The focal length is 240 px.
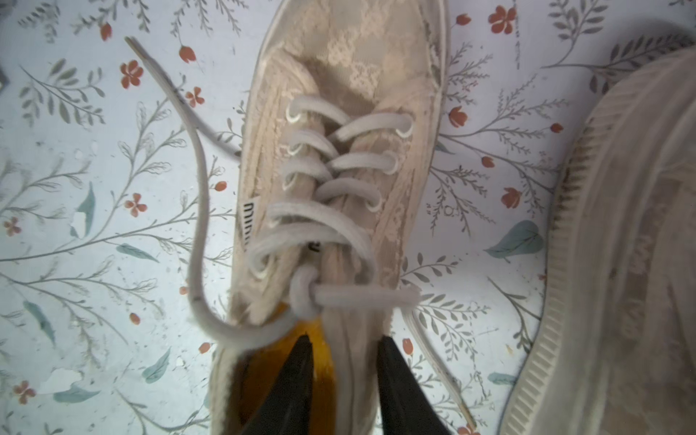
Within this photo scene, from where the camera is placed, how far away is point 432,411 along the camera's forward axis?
0.205 feet

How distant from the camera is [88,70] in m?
0.160

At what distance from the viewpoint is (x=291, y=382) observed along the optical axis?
7.0 cm

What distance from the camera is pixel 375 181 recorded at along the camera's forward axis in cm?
9.6

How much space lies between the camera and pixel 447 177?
15.0cm

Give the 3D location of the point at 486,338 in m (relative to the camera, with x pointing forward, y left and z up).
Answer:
(0.149, -0.087, -0.072)

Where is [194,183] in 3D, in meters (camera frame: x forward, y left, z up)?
(0.157, 0.097, 0.018)

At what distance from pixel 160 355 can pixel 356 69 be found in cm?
20.0

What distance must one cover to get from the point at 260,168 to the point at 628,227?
0.162m

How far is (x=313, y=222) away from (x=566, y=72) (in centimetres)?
17.9

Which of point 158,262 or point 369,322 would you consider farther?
point 158,262

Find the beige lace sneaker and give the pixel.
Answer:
(351, 67)

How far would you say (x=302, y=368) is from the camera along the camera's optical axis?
76 millimetres

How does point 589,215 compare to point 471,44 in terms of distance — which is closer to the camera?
point 589,215

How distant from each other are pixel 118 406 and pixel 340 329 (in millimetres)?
189

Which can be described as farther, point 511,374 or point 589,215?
point 511,374

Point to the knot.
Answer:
[305,294]

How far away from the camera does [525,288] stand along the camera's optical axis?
148 mm

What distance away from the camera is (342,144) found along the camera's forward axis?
0.100 m
